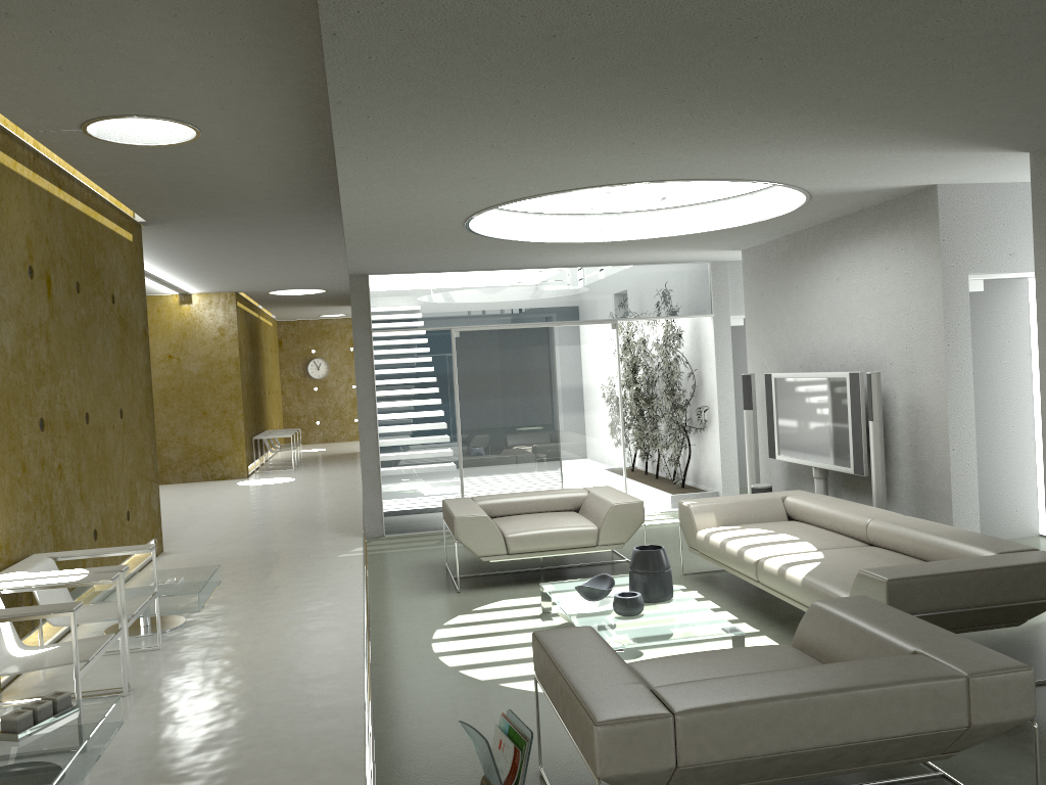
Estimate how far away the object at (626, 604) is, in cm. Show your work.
Edges: (613, 604), (644, 604)
Real size ≈ 17.8 cm
Apparent size = 644 − 613 = 31 px
Focal length ≈ 910 px
Depth = focal length × real size / apparent size = 910 × 17.8 / 31 = 522.5 cm
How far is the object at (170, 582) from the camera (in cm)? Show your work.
Edges: (158, 583), (184, 581)
Real size ≈ 17.4 cm
Apparent size = √((184 − 158)² + (583 − 581)²) = 26 px
Depth = focal length × real size / apparent size = 910 × 17.4 / 26 = 609.0 cm
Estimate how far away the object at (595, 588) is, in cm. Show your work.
Edges: (581, 596), (613, 577)
Real size ≈ 22.6 cm
Apparent size = √((613 − 581)² + (596 − 577)²) = 37 px
Depth = focal length × real size / apparent size = 910 × 22.6 / 37 = 555.8 cm
